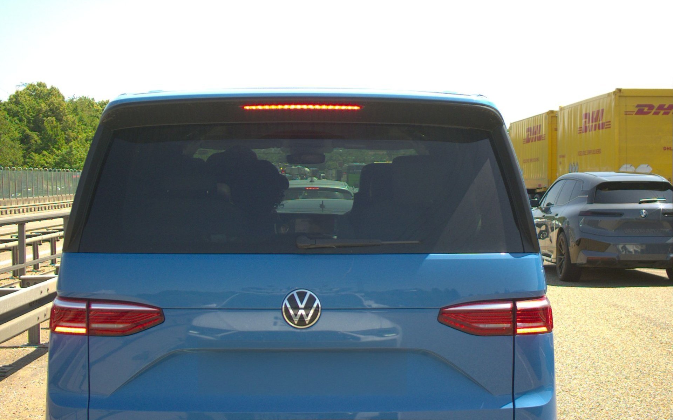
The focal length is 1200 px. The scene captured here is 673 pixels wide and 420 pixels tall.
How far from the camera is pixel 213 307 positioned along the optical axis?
4.03 meters

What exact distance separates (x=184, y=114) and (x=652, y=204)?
14.3 meters

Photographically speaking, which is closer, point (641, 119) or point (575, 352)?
point (575, 352)

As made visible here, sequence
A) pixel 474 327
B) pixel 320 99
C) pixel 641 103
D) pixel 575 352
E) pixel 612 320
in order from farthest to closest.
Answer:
pixel 641 103, pixel 612 320, pixel 575 352, pixel 320 99, pixel 474 327

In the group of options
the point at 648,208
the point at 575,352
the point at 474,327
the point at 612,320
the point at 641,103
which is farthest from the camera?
the point at 641,103

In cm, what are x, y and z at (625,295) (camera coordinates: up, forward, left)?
(-123, 1642, -399)

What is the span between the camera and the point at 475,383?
4061mm

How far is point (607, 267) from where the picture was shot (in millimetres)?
17785

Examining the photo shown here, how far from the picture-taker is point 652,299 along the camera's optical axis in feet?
51.8

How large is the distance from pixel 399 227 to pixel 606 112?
3130 centimetres

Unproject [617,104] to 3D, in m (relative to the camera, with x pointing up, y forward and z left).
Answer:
(2.78, 33.06, -7.79)

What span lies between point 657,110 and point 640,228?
1555cm

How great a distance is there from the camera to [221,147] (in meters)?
4.08

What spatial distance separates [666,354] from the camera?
35.5 ft

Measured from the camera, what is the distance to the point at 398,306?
403cm

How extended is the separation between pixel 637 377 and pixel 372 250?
600cm

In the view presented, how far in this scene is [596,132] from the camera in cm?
3545

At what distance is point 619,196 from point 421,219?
14.0 metres

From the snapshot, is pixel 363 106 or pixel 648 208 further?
pixel 648 208

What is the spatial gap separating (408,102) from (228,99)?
2.39ft

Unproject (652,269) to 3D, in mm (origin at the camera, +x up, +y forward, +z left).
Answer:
(-949, 17926, -4747)

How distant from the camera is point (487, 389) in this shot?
411cm

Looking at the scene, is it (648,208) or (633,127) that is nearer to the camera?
(648,208)
